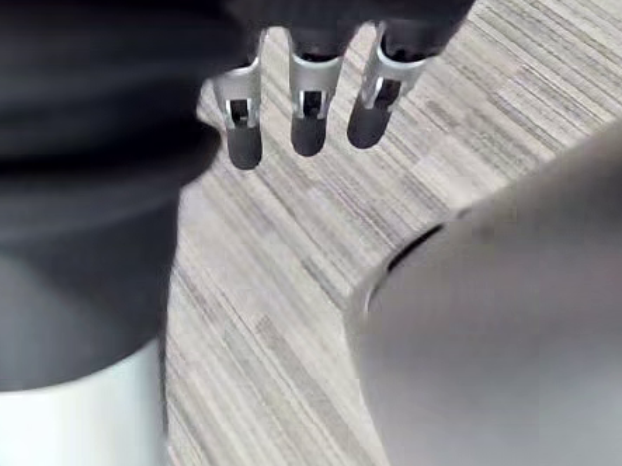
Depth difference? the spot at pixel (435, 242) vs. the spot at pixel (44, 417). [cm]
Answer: 10.1 cm
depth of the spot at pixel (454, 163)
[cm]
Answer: 66.3 cm
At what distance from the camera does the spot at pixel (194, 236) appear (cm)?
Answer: 77.4 cm
